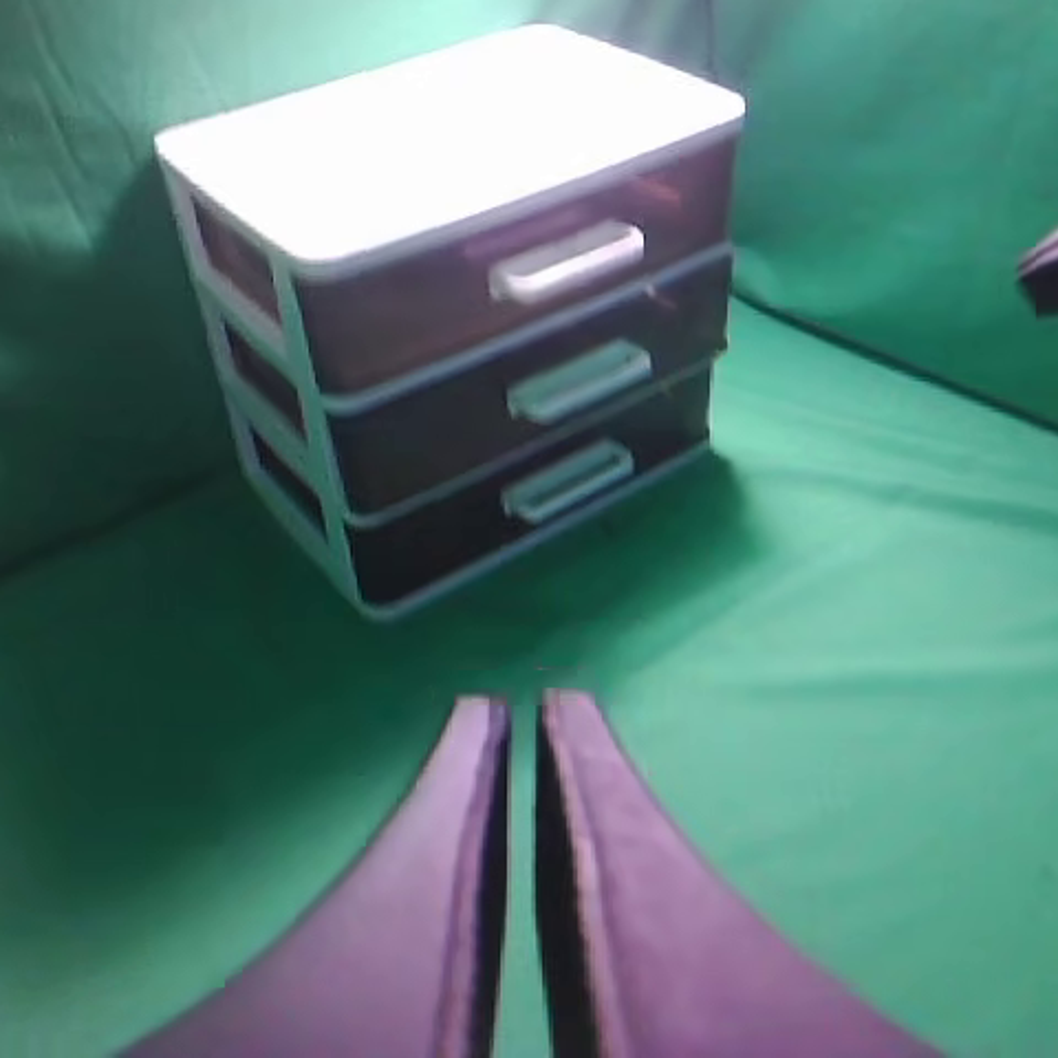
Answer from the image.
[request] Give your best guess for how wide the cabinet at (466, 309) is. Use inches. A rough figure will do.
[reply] Around 16 inches, I'd say.
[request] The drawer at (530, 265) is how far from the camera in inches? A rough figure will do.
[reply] It's about 26 inches away.
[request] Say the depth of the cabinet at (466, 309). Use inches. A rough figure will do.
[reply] Depth: 26 inches.
